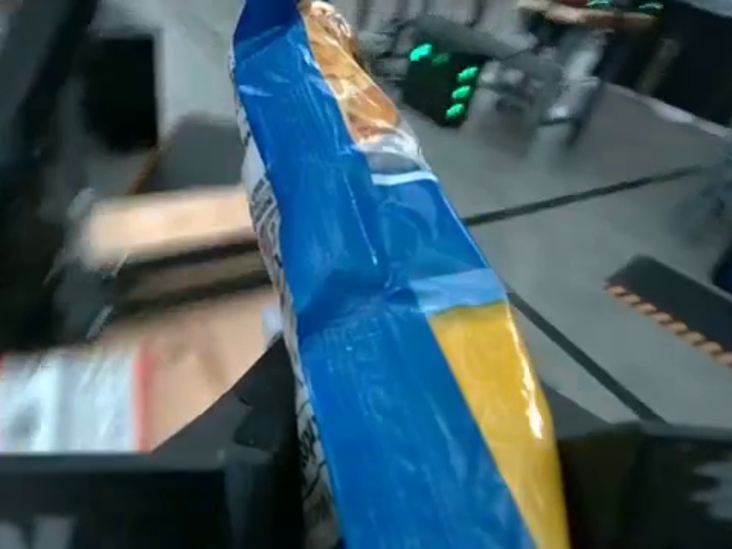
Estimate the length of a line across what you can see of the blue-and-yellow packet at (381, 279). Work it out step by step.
Real size ≈ 3.0 cm
Opposite edges: (280, 299), (484, 259)
Size in the image = sqrt((484 - 280)^2 + (299 - 259)^2) = 208 px
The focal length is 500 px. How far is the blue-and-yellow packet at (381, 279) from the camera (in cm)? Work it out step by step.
Depth = focal length * real size / size in the image = 500 * 3.0 / 208 = 7.2 cm
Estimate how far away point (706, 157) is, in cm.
344.6
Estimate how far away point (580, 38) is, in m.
2.584
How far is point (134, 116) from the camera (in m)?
2.265
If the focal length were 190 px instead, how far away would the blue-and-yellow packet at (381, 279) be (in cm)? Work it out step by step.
Depth = focal length * real size / size in the image = 190 * 3.0 / 208 = 2.7 cm
